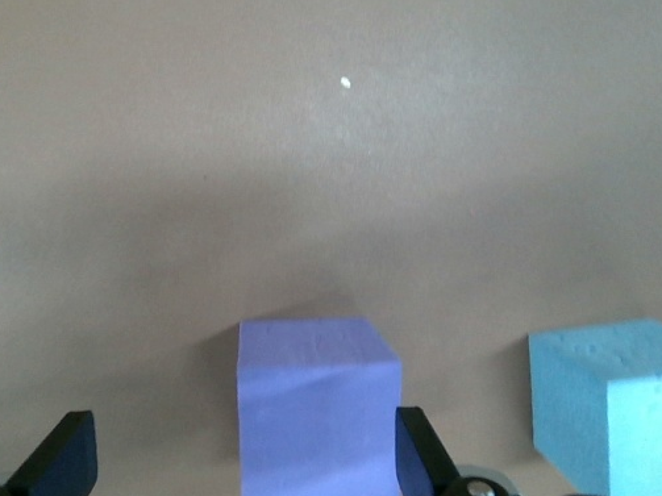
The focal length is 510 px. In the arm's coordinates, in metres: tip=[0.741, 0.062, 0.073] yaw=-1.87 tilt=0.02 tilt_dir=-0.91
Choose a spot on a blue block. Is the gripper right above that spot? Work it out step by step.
Blue block: at (319, 380)
Spot straight below the gripper: (248, 393)
Error right in the picture ≈ 0.026 m
Error up in the picture ≈ 0.004 m
Picture right, in the arm's axes = (cos(yaw), sin(yaw)) = (cos(-1.87), sin(-1.87)) = (-0.295, -0.956)
Picture up, in the arm's axes = (-sin(yaw), cos(yaw)) = (0.956, -0.295)
Move = error right · picture right + error up · picture up = 0.026 · (-0.295, -0.956) + 0.004 · (0.956, -0.295) = (-0.004, -0.026) m
Goal = tip + move = (0.741, 0.062) + (-0.004, -0.026) = (0.737, 0.036) m
Distance to move = √((-0.004)² + (-0.026)²) = 0.026 m
Lined up (within 0.02 m)? 0.026 ≥ 0.02, so no
